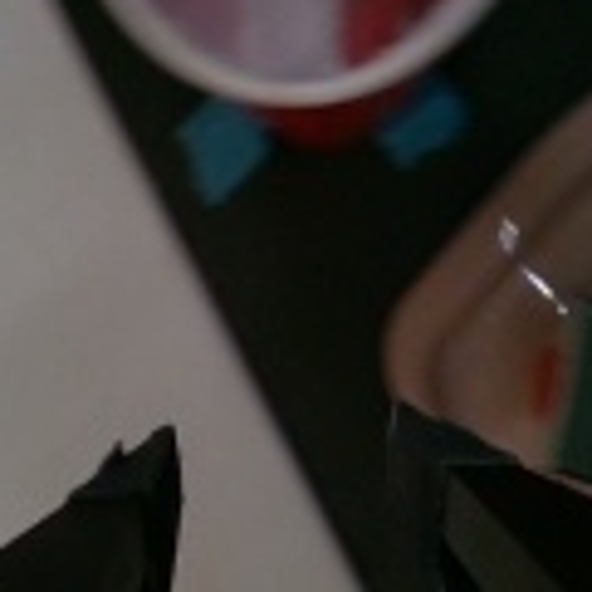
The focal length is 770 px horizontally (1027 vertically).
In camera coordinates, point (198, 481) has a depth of 24.8 cm.
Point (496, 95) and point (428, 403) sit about 7.6 cm from each other.
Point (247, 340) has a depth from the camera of 25.0 cm.
